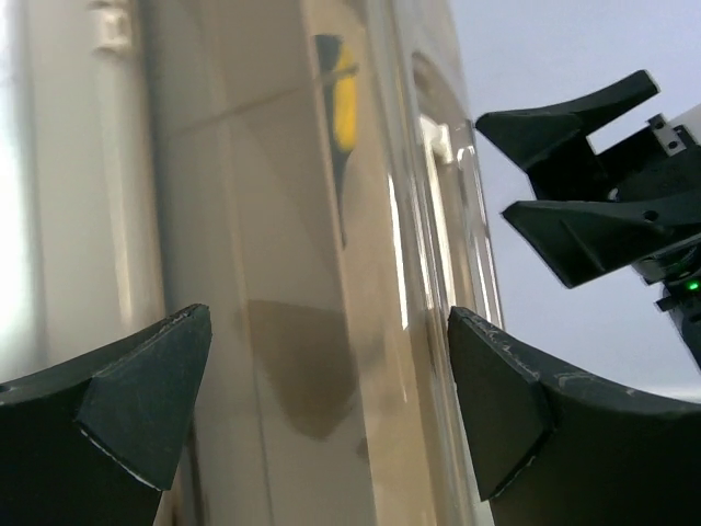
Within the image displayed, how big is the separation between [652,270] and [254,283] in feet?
1.072

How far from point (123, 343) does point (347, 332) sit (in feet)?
0.206

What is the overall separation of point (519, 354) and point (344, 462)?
6.5 centimetres

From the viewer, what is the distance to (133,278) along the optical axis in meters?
0.153

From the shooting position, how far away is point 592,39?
0.442m

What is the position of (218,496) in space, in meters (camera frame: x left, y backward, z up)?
(0.042, -0.144, -0.078)

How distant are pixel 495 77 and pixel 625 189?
0.263m

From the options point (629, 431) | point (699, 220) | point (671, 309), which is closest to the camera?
point (629, 431)

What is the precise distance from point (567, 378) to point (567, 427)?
0.017 meters

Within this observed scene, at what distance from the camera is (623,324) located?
59.2cm

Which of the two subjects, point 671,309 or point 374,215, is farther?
point 671,309

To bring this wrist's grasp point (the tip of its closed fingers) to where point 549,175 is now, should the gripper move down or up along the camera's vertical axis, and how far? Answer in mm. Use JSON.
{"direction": "up", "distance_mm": 85}

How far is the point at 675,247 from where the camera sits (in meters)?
0.245

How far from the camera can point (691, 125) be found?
27.7cm

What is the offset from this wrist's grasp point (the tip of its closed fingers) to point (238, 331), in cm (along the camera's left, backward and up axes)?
(3.1, -0.1, -0.6)

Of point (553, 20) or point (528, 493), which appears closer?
point (528, 493)

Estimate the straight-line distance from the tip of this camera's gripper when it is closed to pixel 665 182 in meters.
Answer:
0.248

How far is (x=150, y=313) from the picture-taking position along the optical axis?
0.500 ft

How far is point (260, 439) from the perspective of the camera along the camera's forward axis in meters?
0.141

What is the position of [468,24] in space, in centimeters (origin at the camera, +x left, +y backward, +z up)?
(-13.6, -45.9, 26.1)

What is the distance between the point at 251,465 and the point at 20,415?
91mm

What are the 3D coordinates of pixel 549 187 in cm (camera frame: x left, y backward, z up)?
(-15.6, -32.2, 6.0)

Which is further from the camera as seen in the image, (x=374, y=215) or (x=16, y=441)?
(x=374, y=215)

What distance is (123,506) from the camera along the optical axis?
0.304 feet

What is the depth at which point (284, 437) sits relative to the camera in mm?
139

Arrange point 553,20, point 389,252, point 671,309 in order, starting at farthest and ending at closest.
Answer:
point 553,20 > point 671,309 > point 389,252

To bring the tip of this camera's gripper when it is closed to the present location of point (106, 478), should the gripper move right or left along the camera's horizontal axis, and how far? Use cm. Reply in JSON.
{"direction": "left", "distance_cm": 4.2}
